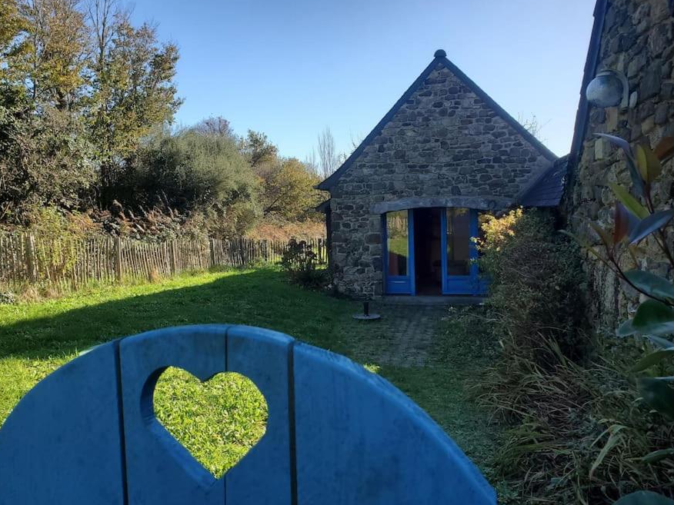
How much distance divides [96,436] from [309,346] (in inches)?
26.7

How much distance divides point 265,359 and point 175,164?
21467 mm

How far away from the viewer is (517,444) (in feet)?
11.1

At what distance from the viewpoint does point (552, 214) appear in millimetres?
7259

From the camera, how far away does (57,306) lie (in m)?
8.29

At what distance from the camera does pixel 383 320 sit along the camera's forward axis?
9.69 meters

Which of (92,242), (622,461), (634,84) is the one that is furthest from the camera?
(92,242)

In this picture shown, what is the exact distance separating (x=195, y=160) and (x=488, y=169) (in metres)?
14.1

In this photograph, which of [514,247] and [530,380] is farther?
[514,247]

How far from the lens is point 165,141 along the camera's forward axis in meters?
21.4

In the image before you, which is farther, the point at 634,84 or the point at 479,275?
the point at 479,275

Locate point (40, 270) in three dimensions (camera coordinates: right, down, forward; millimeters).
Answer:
(-5864, 348, 9572)

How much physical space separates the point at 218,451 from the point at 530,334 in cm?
325

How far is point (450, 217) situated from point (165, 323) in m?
7.39

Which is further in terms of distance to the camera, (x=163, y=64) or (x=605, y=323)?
(x=163, y=64)

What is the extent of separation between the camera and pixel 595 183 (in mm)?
4984

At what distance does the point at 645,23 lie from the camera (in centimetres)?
371

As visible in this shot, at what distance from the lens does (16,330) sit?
6.50 meters

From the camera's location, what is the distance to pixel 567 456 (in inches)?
118

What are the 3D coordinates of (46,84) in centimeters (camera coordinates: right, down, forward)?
(-952, -550, 1585)

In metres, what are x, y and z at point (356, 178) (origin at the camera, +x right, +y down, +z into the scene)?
(0.49, -1.82, 11.90)

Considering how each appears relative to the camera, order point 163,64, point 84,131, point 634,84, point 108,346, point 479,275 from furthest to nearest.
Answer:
point 163,64, point 84,131, point 479,275, point 634,84, point 108,346

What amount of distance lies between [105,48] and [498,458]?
76.7ft
